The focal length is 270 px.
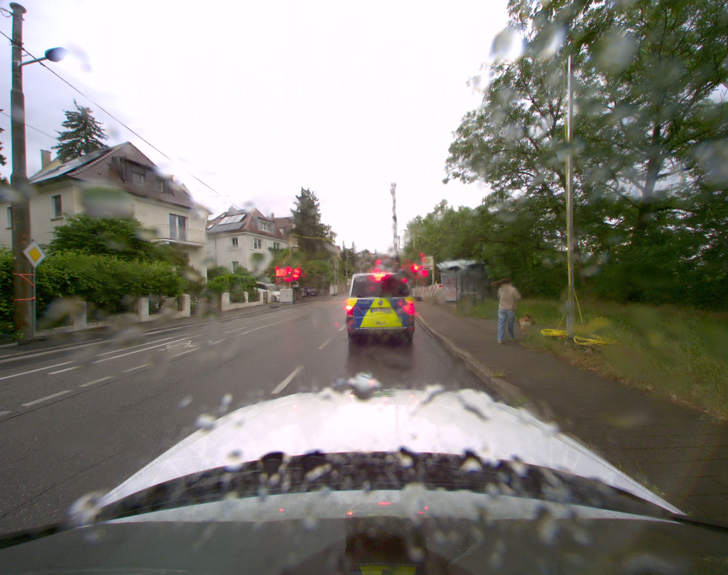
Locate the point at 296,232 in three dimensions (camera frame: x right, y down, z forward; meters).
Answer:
(-11.74, -8.61, 44.18)

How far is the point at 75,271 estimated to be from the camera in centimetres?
922

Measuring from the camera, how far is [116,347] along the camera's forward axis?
7.24m

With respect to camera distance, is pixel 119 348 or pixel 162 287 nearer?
pixel 119 348

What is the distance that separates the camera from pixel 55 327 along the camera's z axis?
872 centimetres

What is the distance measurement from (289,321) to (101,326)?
6673 millimetres

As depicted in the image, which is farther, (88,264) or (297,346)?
(88,264)

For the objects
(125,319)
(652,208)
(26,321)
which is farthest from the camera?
(652,208)

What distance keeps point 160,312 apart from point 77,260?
3.78 meters

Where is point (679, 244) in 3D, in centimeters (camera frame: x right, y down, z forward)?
(1038, -135, 910)

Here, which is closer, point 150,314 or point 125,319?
point 125,319

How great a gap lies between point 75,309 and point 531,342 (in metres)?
13.8

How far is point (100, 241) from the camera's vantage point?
13.5m

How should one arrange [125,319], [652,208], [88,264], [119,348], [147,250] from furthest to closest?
1. [147,250]
2. [652,208]
3. [125,319]
4. [88,264]
5. [119,348]

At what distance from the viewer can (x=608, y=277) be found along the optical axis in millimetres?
11323

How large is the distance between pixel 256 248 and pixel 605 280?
3823 cm

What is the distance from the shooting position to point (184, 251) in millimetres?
22566

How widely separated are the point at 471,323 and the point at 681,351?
588 centimetres

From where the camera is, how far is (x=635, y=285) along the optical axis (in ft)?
37.7

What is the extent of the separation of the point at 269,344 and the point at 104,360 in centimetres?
336

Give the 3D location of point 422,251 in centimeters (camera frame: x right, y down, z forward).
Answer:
(675, -428, 3422)

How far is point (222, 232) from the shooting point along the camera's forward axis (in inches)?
1376

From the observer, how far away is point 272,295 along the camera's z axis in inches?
1057
